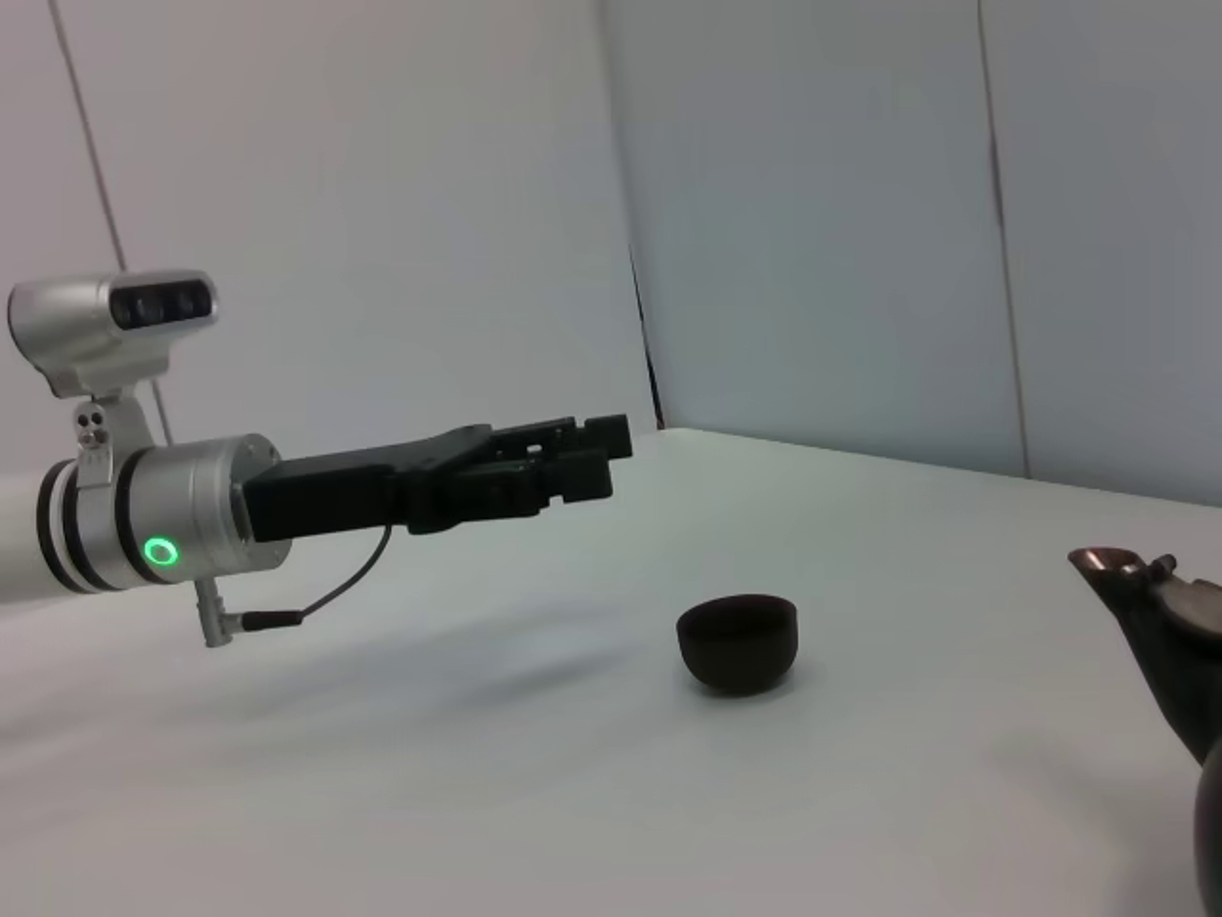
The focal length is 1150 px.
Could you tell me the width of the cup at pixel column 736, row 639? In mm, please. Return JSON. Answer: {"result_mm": 48}
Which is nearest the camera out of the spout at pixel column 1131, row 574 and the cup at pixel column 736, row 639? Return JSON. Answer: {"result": "spout"}
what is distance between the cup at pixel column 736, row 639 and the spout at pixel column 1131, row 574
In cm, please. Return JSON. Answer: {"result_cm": 19.7}
